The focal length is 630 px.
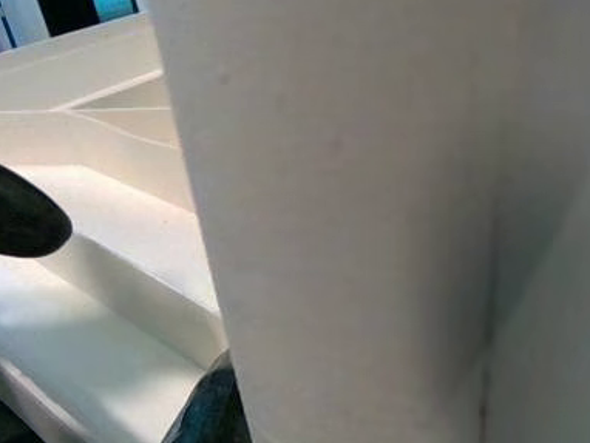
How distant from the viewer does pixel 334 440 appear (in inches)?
2.05

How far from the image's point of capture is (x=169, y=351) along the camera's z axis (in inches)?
8.55

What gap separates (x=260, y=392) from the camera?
0.06 metres

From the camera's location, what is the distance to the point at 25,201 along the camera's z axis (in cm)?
17.6

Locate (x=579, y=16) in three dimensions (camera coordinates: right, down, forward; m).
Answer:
(0.021, -0.015, 0.044)

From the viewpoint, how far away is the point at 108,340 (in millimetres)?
223

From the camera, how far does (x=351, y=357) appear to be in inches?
1.98

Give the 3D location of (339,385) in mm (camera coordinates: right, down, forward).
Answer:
(4, 13, 51)

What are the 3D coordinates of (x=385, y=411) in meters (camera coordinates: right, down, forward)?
(0.007, 0.016, 0.050)

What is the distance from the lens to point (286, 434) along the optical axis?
5.4 centimetres

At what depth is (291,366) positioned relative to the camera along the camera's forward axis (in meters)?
0.05

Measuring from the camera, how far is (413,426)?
1.97 inches
